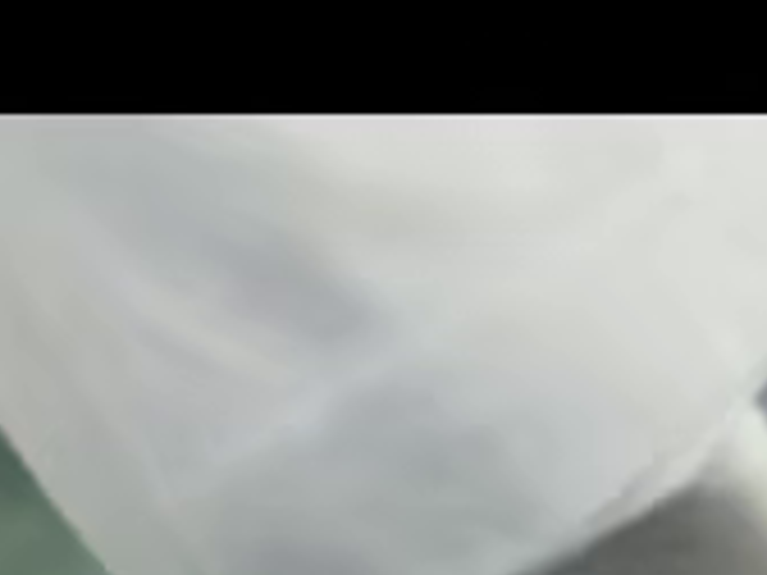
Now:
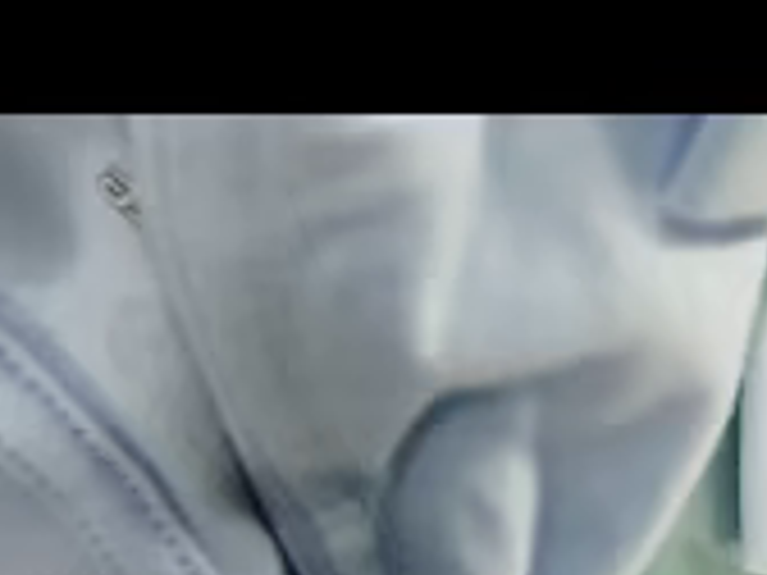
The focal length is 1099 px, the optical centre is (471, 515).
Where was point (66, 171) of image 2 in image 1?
out of view
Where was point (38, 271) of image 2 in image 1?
out of view
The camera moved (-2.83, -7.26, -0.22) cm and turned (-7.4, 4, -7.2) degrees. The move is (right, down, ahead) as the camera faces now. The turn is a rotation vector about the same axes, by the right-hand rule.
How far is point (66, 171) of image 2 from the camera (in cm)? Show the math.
Match in image 1: out of view, so can't triangulate
Depth by eye ≈ 11.4 cm
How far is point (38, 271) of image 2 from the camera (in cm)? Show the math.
Match in image 1: out of view, so can't triangulate
Depth by eye ≈ 11.7 cm
